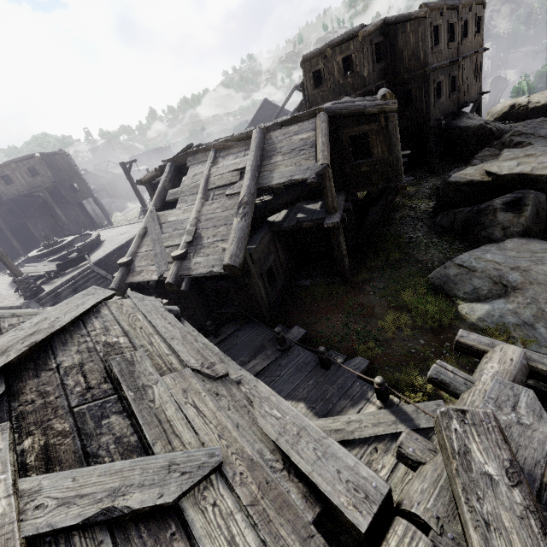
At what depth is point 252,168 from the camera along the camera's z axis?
9.31 meters

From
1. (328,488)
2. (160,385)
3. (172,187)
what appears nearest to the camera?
(328,488)

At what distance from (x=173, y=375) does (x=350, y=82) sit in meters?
19.5

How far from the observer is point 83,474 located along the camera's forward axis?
6.51ft

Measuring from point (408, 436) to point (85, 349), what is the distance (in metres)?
3.59

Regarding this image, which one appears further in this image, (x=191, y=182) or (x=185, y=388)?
(x=191, y=182)

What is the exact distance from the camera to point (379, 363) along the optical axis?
7078 mm

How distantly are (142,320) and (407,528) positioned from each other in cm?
378

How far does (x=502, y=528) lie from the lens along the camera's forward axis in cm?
149

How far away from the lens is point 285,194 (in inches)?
365

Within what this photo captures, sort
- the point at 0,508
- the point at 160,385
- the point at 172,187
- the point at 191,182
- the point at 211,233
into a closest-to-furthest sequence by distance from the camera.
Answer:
the point at 0,508 → the point at 160,385 → the point at 211,233 → the point at 191,182 → the point at 172,187

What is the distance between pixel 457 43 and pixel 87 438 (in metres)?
25.7

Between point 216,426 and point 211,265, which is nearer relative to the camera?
point 216,426

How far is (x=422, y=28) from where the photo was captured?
48.6 feet

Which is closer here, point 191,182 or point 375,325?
point 375,325

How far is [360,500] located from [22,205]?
41.1m

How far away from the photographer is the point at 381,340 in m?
7.67

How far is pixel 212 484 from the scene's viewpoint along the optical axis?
2188mm

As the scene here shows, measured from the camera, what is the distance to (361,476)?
7.23 feet

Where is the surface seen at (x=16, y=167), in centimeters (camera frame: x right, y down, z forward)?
(-2603, -1078, 2772)

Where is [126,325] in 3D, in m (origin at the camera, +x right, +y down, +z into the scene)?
(-2.09, 0.74, 3.90)

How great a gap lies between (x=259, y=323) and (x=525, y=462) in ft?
22.3

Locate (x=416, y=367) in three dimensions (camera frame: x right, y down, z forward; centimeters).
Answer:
(350, 231, 669)
